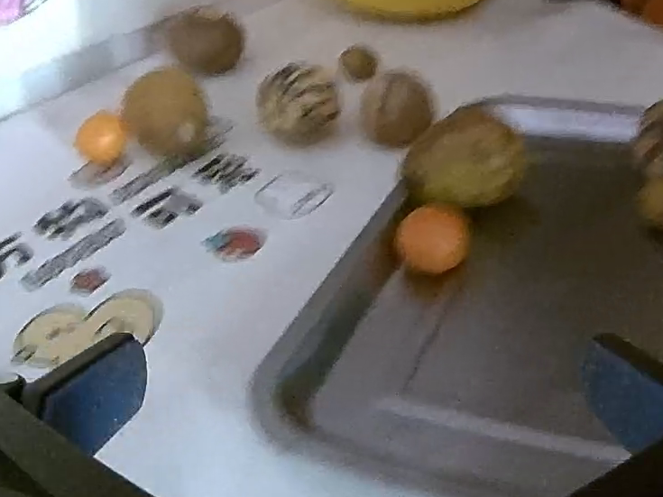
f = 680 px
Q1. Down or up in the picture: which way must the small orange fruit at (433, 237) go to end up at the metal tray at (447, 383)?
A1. down

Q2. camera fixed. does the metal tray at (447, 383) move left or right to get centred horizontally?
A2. left

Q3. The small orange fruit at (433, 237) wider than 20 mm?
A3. yep

